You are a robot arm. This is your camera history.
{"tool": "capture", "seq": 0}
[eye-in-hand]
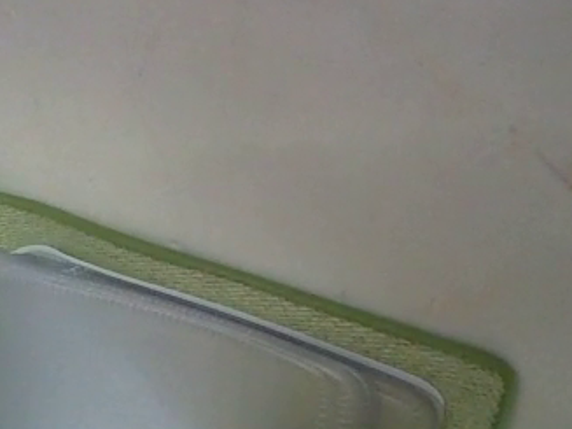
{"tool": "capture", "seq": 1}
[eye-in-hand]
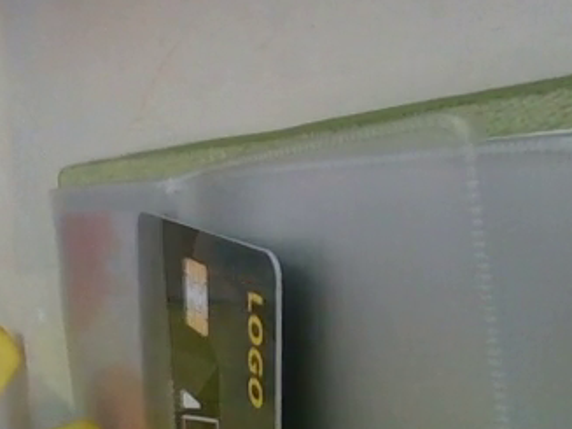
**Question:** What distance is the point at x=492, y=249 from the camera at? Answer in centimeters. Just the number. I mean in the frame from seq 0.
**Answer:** 7.6

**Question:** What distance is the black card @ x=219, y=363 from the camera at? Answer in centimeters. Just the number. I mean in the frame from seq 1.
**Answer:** 11.5

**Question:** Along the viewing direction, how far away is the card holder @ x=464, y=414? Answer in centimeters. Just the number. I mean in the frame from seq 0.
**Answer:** 8.1

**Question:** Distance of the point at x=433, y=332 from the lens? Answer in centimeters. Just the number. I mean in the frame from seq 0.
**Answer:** 8.1

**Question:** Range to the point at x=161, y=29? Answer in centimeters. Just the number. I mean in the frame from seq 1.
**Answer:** 13.0

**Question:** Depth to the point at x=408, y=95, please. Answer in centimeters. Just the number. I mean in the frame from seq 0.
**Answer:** 7.6

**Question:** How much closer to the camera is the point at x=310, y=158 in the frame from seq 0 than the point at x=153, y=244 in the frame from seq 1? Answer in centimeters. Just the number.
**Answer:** 5.6

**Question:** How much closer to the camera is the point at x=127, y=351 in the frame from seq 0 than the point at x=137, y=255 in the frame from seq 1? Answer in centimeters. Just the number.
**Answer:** 4.4

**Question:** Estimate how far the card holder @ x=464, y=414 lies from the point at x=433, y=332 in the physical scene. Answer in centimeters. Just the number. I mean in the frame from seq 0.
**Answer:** 1.1

